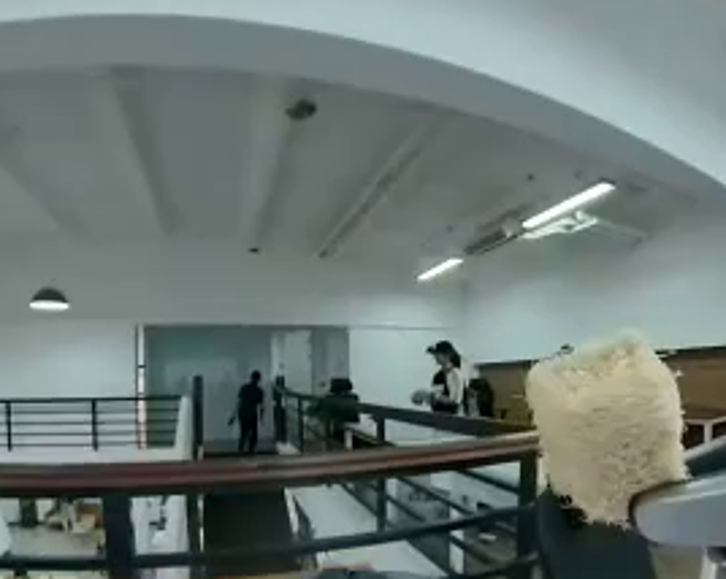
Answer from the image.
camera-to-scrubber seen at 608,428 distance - 17 cm.
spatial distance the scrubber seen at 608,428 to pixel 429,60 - 138 cm.
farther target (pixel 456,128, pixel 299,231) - Pixel 299,231.
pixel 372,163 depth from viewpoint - 460 cm.
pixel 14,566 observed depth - 64 cm.
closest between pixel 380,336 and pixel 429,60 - Pixel 429,60.
